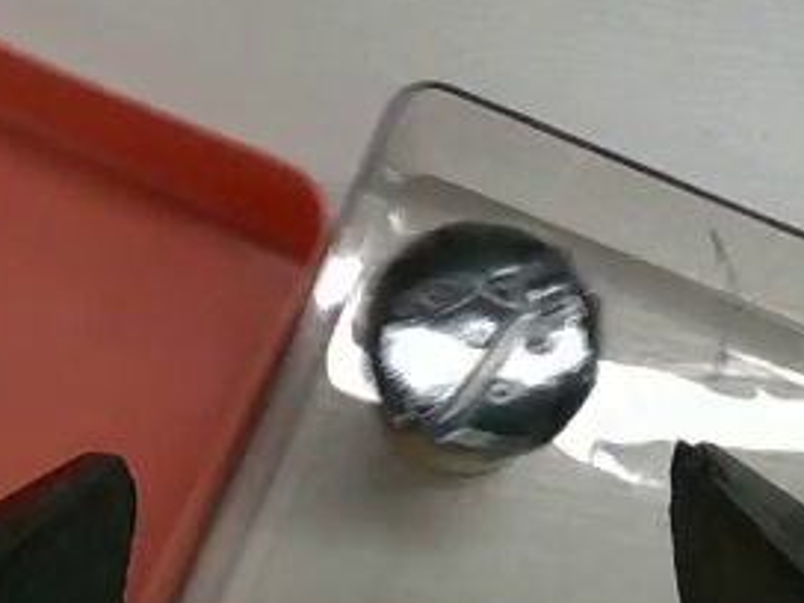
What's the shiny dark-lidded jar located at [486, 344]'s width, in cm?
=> Roughly 3.8 cm
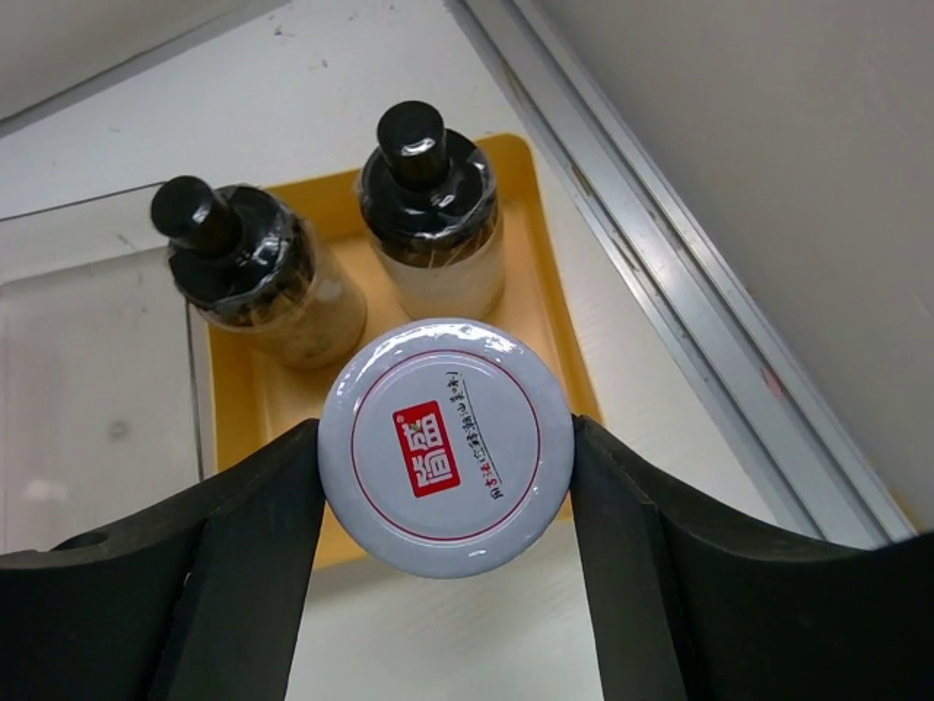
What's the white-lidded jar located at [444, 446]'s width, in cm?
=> Roughly 5.9 cm
